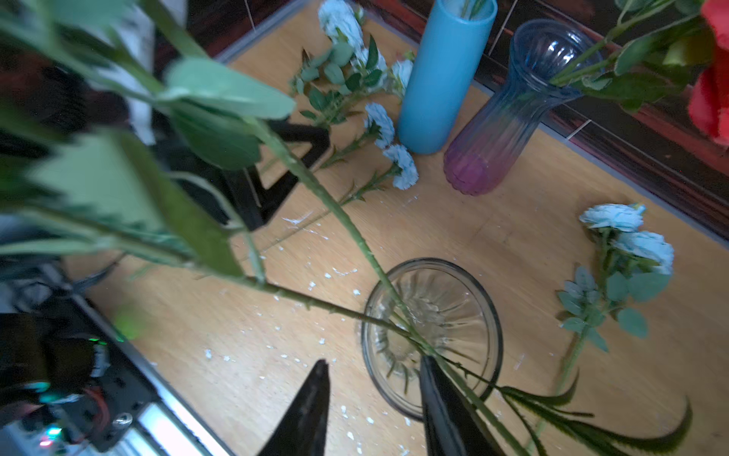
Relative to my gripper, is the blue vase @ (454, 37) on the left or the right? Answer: right
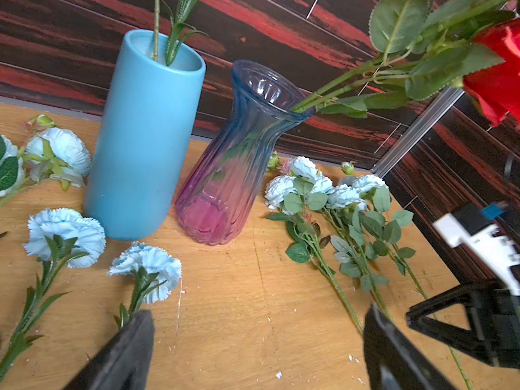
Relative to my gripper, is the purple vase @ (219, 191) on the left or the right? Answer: left
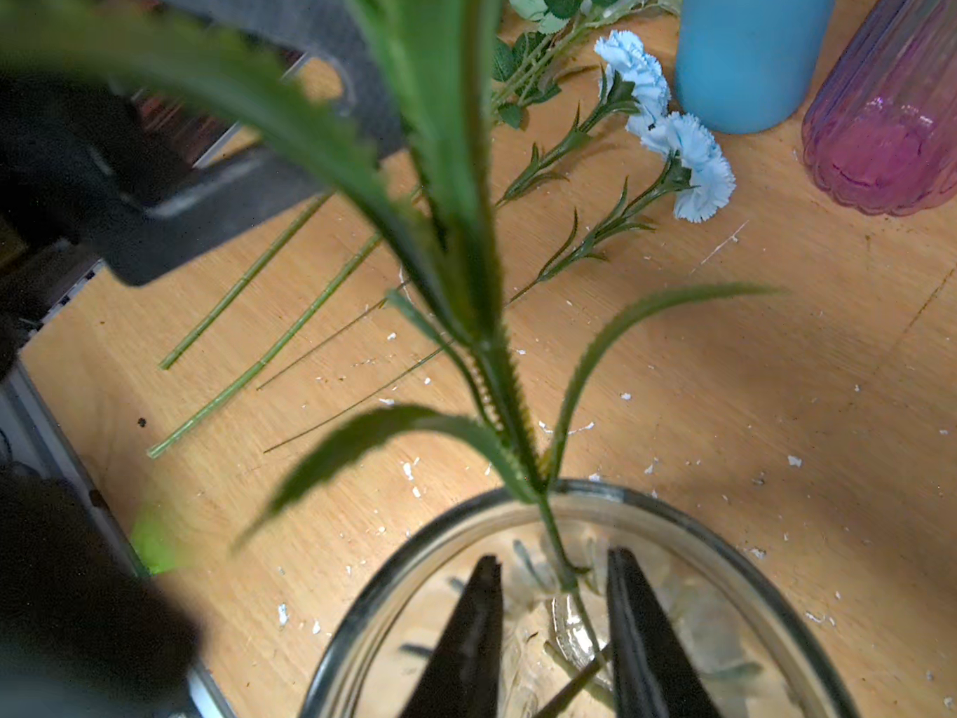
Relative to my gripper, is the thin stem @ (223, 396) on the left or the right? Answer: left
